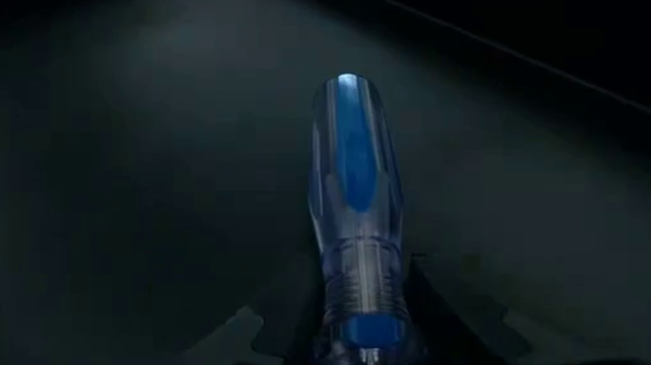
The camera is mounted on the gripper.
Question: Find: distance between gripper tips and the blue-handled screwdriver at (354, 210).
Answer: 2.0 cm

